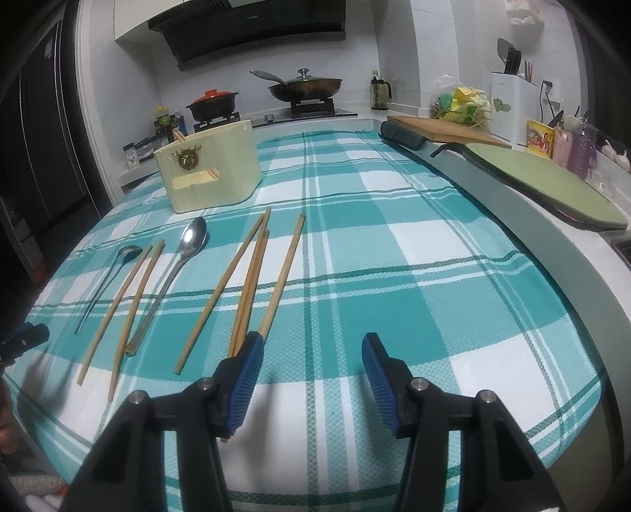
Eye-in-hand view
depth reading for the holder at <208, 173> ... 33.7 cm
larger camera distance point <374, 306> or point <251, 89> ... Point <251, 89>
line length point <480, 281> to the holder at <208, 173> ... 39.0 cm
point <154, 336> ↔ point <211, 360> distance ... 7.3 cm
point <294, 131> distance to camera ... 71.1 cm
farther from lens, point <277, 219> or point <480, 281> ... Point <277, 219>
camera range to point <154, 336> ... 18.6 cm
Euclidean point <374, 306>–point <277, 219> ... 18.5 cm
